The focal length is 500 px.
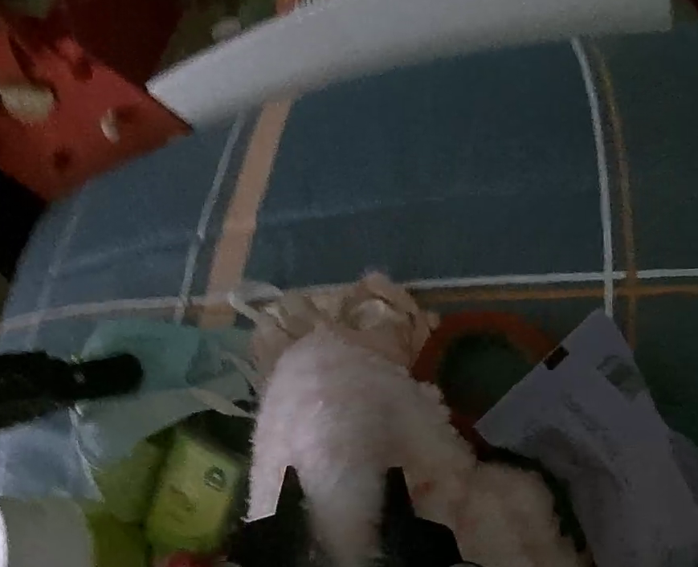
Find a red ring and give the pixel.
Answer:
(490,340)

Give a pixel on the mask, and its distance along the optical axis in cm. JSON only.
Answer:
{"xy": [161, 356], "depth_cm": 22.7}

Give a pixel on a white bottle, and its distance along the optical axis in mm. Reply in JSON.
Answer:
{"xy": [32, 544], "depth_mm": 166}

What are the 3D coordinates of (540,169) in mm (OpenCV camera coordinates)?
(88, -55, 214)

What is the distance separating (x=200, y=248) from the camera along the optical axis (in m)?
0.304

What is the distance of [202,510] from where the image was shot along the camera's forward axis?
20.2cm

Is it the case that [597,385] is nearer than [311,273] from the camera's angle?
Yes

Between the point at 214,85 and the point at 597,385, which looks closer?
the point at 597,385

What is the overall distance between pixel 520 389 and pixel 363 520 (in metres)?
0.080

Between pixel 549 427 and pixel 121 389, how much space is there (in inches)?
7.27

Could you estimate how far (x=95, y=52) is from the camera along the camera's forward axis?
345 millimetres

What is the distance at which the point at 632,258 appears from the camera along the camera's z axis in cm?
17.7

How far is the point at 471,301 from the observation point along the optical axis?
204 mm

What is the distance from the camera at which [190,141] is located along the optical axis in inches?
14.53

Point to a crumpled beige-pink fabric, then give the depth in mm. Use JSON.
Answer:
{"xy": [369, 307], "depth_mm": 205}

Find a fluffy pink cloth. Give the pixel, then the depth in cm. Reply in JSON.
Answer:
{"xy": [329, 412], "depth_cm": 13.0}

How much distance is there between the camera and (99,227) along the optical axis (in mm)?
388

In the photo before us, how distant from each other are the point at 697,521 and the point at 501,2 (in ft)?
0.961

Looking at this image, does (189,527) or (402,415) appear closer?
(402,415)

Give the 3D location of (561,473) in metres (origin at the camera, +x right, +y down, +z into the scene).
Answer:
(0.072, 0.061, 0.146)

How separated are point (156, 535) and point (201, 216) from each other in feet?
0.659

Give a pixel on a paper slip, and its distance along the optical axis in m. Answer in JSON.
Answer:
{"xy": [594, 412], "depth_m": 0.136}

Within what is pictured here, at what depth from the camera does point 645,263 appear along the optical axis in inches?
6.84
